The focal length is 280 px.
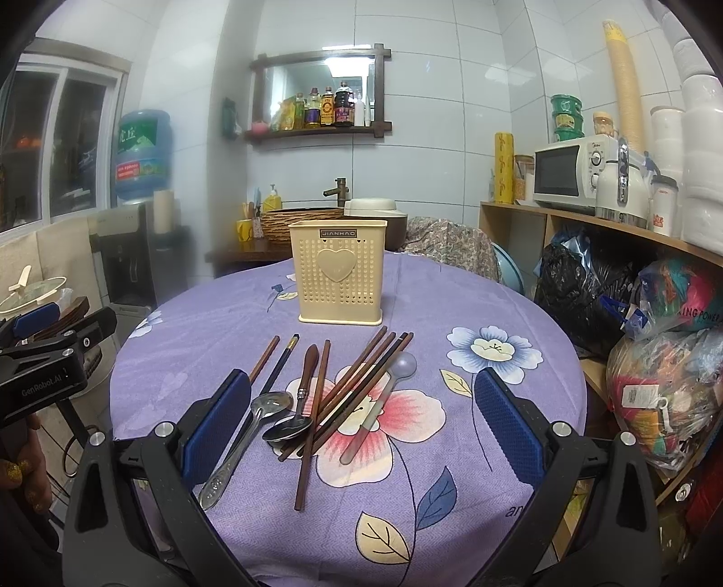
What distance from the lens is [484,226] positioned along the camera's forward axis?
4.545ft

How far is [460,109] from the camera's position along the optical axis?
1198 millimetres

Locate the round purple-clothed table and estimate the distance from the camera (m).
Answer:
(497, 311), 0.462 m

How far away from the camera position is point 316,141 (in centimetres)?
128.9

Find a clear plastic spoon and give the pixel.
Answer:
[384, 398]

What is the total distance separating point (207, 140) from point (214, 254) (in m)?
0.503

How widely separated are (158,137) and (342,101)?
0.865 m

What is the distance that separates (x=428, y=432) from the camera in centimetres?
22.4

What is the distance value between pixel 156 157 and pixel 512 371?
1316 millimetres

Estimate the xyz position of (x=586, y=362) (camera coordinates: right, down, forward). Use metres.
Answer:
(0.642, 0.205, 0.585)

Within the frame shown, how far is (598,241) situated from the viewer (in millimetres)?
595

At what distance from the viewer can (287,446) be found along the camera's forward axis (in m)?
0.205

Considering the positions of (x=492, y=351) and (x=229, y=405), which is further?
(x=492, y=351)

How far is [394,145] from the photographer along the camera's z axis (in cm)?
128.7

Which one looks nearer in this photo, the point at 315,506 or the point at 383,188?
the point at 315,506

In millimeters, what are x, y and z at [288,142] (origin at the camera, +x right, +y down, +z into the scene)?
(-391, -793, 1289)

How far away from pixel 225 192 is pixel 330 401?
4.027 feet

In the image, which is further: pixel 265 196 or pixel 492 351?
pixel 265 196

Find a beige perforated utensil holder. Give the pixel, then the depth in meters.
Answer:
[338, 272], 0.402 meters

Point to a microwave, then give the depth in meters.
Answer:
(574, 173), 0.676 meters

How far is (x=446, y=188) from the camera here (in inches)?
53.17
